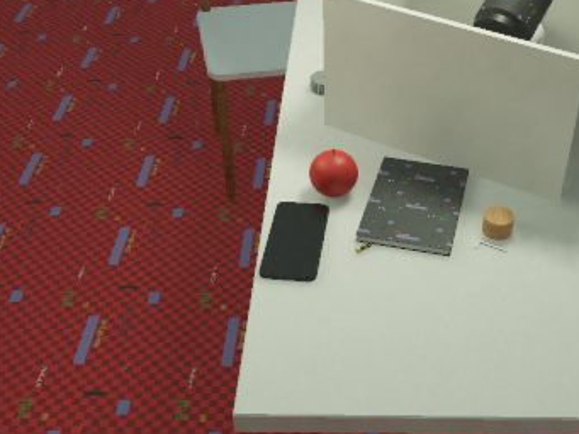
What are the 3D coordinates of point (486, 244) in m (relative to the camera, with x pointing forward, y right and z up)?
(1.081, 0.254, -0.036)

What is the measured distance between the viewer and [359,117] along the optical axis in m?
1.266

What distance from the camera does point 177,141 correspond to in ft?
9.696

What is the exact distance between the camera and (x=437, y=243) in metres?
1.073

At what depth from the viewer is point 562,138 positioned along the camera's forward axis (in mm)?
1085

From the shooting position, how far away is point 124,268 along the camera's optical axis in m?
2.466

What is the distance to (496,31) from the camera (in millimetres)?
1112

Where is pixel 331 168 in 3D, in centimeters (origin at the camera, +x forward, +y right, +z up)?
(113.1, 5.7, 6.4)

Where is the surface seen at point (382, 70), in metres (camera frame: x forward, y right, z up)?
(1.192, 0.131, 0.207)

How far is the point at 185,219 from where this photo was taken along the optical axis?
8.618ft

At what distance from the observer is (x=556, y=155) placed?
3.625 feet

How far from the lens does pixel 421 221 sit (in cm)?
110.8

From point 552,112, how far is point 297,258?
1.241ft
